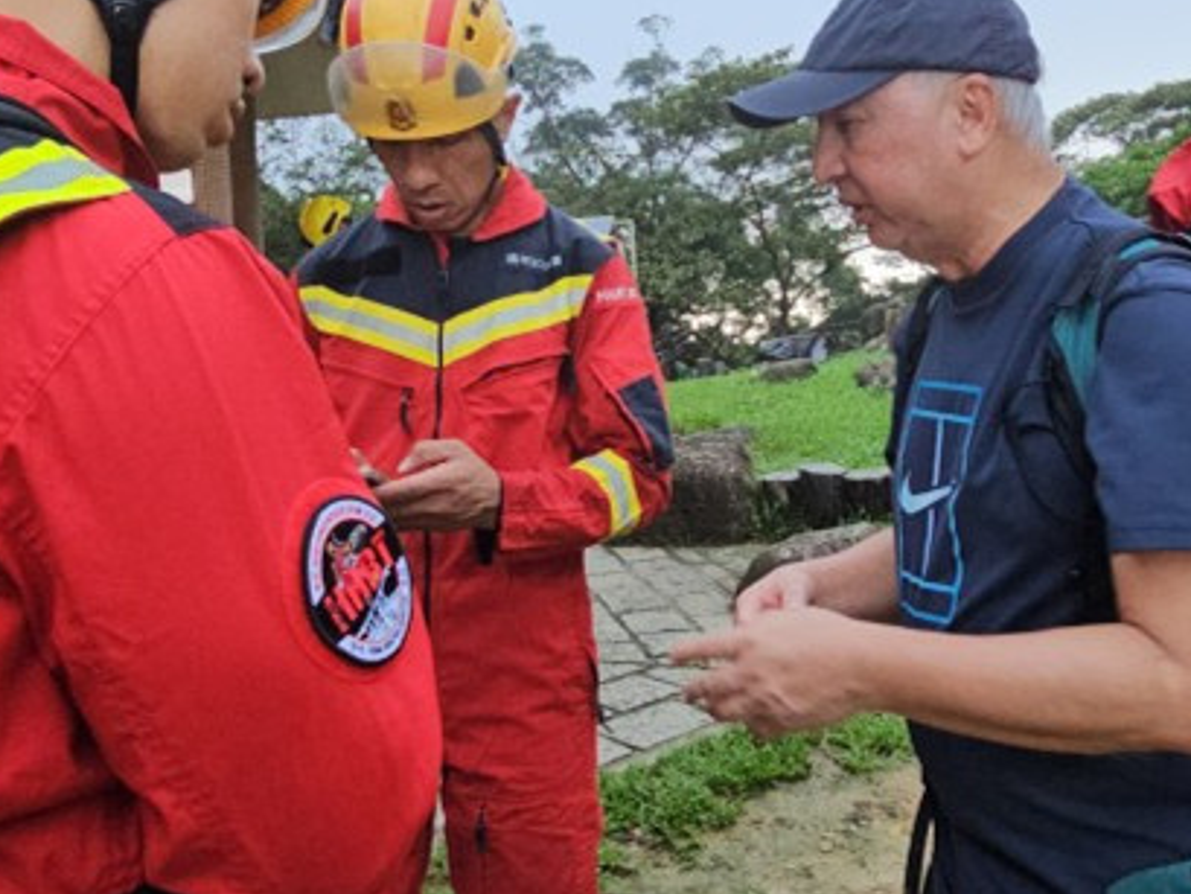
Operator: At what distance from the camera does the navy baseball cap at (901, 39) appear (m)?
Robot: 1.25
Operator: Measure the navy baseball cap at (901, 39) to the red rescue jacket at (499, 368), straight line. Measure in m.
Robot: 0.68
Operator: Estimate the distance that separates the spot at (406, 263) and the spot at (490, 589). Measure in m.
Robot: 0.41
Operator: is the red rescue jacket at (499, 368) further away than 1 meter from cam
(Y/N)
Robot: Y
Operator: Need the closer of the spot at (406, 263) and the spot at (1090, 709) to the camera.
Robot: spot at (1090, 709)
